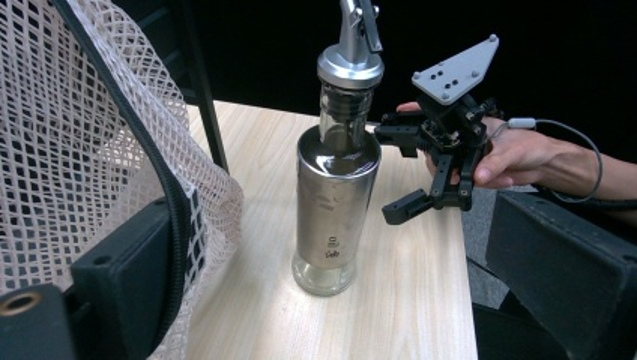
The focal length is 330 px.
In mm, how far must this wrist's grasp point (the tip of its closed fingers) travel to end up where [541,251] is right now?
58

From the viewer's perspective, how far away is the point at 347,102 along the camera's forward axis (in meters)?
0.184

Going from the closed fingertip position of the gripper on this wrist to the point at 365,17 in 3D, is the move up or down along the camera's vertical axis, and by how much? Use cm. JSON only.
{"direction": "up", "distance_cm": 8.7}

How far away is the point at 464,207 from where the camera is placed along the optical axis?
278 mm

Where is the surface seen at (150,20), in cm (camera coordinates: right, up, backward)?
(-11.5, 11.0, -22.3)

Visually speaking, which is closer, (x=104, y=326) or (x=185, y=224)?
(x=104, y=326)

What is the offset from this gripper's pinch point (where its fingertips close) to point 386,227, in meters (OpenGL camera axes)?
(0.069, -0.047, -0.265)

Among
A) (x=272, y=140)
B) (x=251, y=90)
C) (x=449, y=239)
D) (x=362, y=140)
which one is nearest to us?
(x=362, y=140)

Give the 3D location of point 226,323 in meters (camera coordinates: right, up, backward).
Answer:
(-0.085, -0.131, -0.298)

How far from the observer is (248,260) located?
0.342 m

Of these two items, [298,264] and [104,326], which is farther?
[298,264]

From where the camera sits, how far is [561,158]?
0.340m

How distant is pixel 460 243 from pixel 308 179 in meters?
0.237

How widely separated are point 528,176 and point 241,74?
660 millimetres

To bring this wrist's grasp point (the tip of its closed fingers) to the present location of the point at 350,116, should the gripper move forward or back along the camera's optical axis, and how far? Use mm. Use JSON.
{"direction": "forward", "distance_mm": 77}

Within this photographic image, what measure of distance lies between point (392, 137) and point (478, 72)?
10.4 centimetres

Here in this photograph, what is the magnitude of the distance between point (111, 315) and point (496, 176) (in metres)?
0.350

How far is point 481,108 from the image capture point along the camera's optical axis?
0.285 m

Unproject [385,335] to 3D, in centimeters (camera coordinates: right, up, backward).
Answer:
(6.1, -14.2, -29.7)

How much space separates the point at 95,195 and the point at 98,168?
1.6cm

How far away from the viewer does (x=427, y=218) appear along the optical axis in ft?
1.281

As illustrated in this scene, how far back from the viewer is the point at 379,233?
1.223 feet

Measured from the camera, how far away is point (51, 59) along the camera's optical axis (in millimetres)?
143

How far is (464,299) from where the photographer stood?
1.061 feet

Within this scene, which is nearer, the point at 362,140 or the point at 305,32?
the point at 362,140

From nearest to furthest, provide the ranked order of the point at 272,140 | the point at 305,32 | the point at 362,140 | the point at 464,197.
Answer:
1. the point at 362,140
2. the point at 464,197
3. the point at 272,140
4. the point at 305,32

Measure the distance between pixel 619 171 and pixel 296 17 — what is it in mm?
590
